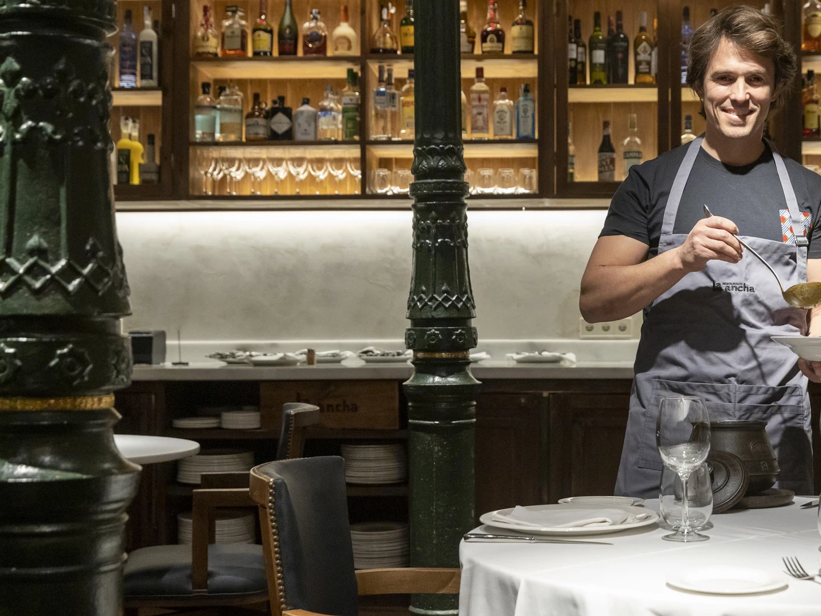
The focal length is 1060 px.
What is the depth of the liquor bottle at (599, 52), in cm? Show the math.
Edges: (598, 11), (598, 85)
True span ≈ 31.8 cm
Apparent span = 85 - 11 = 74 px
Distance = focal length · true span / apparent span = 1060 · 31.8 / 74 = 455.5 cm
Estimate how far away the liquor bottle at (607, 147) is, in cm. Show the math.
Edges: (606, 120), (606, 181)
True span ≈ 26.1 cm
Apparent span = 181 - 120 = 61 px
Distance = focal length · true span / apparent span = 1060 · 26.1 / 61 = 453.5 cm
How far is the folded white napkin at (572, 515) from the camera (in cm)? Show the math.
Edges: (492, 517), (651, 516)
True span ≈ 23.8 cm
Apparent span = √((651 - 492)² + (517 - 516)²) = 159 px
Distance = focal length · true span / apparent span = 1060 · 23.8 / 159 = 158.7 cm
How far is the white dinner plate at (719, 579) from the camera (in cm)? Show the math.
Edges: (666, 581), (786, 581)
True span ≈ 13.6 cm
Apparent span = 786 - 666 = 120 px
Distance = focal length · true span / apparent span = 1060 · 13.6 / 120 = 120.1 cm
